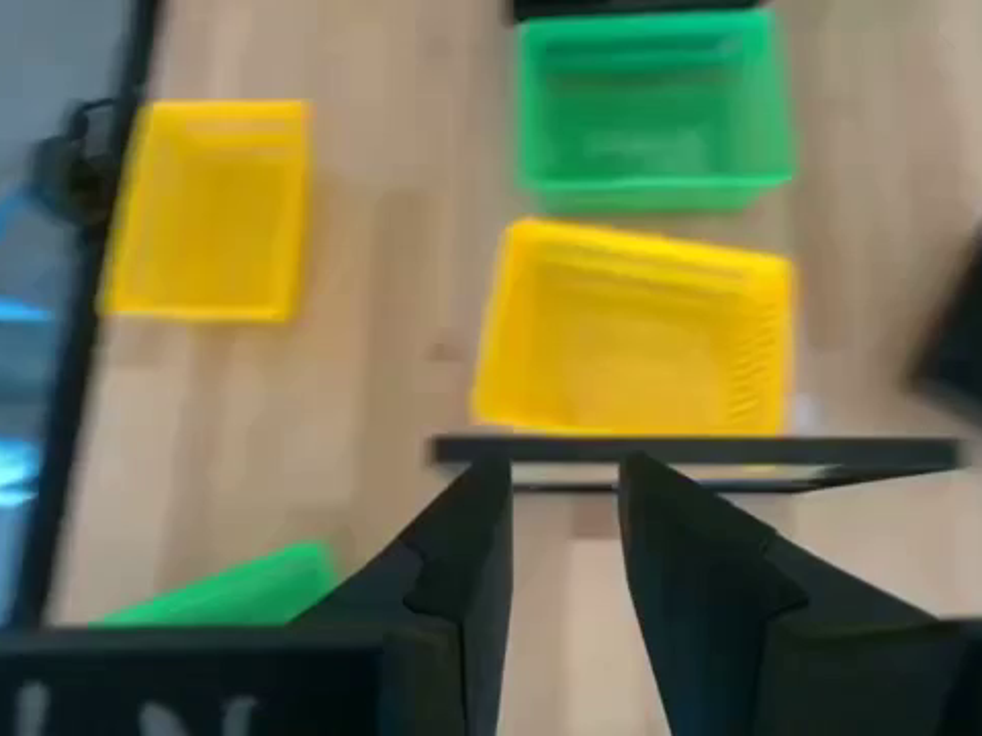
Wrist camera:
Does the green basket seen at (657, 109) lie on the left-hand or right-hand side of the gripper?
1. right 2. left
1.
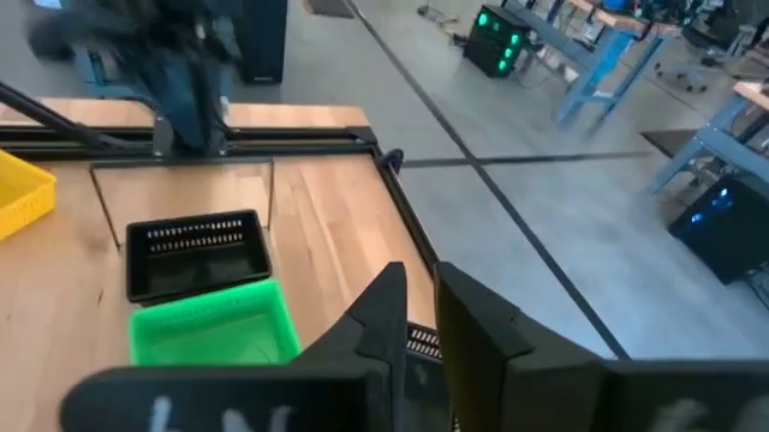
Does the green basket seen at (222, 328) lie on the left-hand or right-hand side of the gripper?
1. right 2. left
2.
